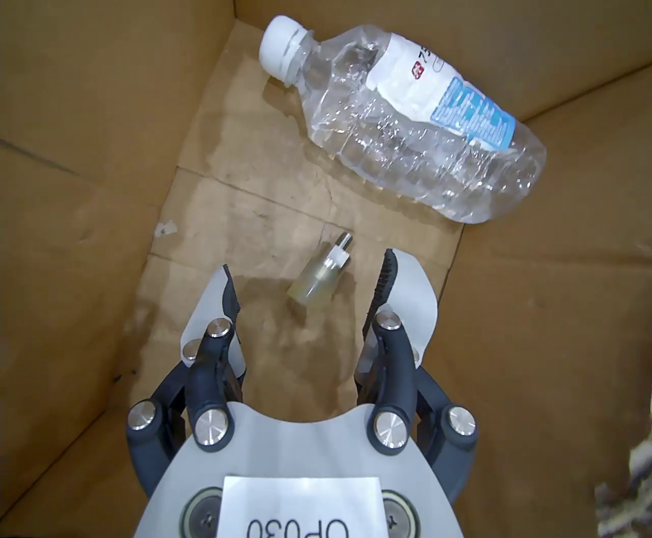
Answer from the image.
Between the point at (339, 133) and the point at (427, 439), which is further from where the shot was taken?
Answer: point at (339, 133)
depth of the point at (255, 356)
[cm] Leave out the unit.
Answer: 17.5
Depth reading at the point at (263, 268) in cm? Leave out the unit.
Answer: 17.4
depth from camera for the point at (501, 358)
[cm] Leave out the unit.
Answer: 14.6
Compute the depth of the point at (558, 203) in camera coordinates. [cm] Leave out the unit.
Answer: 12.9
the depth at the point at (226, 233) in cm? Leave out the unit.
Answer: 16.9
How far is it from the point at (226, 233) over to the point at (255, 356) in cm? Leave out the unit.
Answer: 8.8
